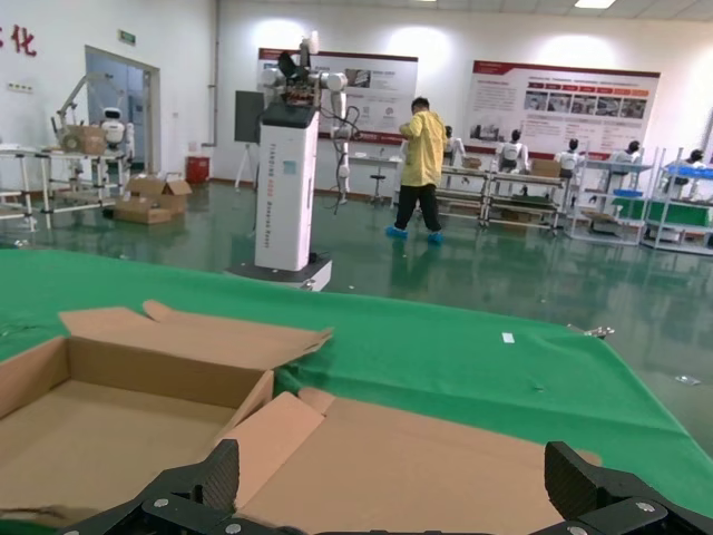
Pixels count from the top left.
Point to a brown lid.
Answer:
446,457
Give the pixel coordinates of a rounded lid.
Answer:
No rounded lid visible
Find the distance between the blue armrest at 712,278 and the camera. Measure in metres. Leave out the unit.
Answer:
No blue armrest in view
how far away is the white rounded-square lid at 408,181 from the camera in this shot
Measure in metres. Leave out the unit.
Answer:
No white rounded-square lid visible
